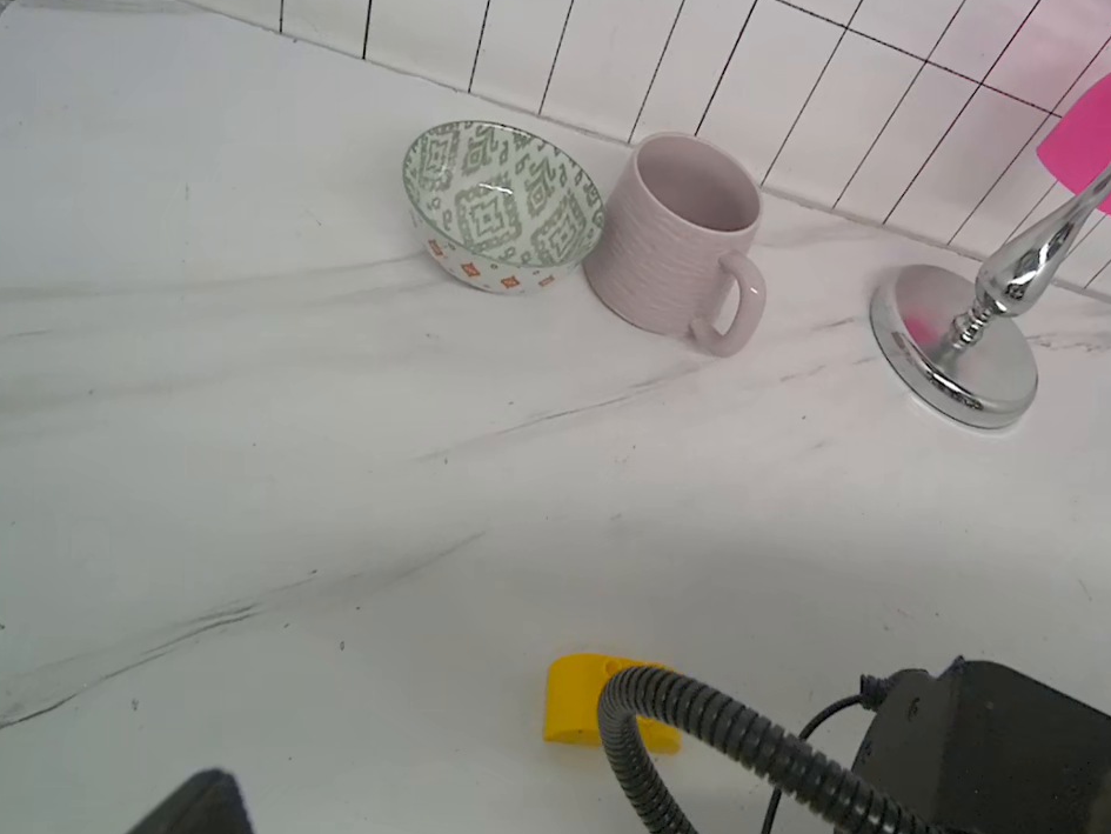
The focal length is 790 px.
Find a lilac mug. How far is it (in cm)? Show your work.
Location: (663, 265)
Edges: (658, 332), (722, 152)
Size in the image = sqrt((722 - 658)**2 + (332 - 152)**2) = 191 px
Actual size ~ 11.8 cm
Distance from the camera = focal length * actual size / size in the image = 790 * 11.8 / 191 = 48.8 cm
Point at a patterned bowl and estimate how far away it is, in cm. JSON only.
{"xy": [507, 206], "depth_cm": 48.9}
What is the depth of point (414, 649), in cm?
33.9
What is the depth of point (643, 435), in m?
0.460
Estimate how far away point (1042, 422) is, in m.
0.640
